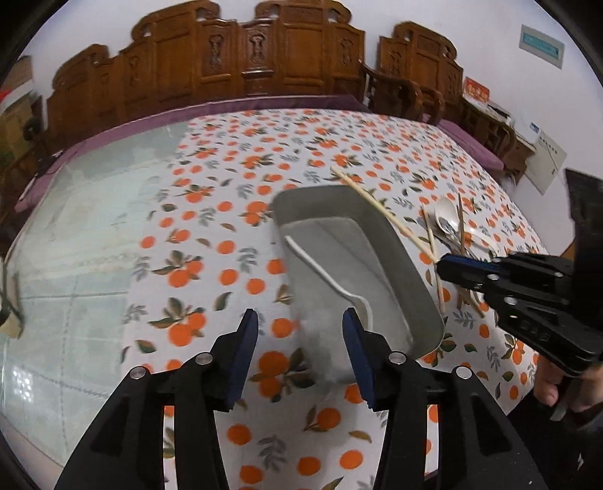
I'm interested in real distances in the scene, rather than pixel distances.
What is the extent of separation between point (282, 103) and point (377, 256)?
0.98 m

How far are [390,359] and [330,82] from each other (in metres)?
1.38

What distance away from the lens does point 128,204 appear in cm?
31.7

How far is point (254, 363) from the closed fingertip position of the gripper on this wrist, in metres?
0.10

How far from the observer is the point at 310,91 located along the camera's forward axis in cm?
103.4

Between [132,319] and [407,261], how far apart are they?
304mm

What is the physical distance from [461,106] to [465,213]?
149.3 centimetres

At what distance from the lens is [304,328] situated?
0.715ft

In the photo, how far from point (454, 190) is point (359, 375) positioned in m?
0.48

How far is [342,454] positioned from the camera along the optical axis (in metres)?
0.15

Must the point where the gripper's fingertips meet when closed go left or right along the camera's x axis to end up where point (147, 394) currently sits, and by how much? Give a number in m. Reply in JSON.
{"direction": "left", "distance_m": 0.052}

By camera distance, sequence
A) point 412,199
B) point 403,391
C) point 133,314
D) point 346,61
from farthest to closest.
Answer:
point 346,61, point 412,199, point 133,314, point 403,391

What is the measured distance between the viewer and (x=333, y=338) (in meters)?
0.21

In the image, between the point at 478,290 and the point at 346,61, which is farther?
the point at 346,61

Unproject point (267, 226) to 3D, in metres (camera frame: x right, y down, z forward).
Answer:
(-0.043, -0.039, 0.295)

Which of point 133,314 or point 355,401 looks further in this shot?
point 133,314

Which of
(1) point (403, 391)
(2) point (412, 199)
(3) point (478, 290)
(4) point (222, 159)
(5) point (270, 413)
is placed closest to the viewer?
(1) point (403, 391)

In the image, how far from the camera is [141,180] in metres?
0.36

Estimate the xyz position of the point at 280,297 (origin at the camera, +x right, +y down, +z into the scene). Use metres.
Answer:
(-0.021, 0.042, 0.239)

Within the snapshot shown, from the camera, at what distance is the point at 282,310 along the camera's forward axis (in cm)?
23.0

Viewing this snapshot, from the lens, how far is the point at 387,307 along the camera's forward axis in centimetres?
23.7

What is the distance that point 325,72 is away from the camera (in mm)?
971

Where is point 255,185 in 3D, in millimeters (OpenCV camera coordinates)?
(-71, -111, 345)

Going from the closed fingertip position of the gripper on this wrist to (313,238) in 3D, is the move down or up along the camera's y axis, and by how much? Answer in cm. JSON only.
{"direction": "up", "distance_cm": 5.6}

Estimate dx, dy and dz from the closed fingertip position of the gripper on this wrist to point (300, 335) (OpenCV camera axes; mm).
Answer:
(-1, 41, 83)

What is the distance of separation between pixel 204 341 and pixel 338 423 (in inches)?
5.82

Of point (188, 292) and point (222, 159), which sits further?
point (222, 159)
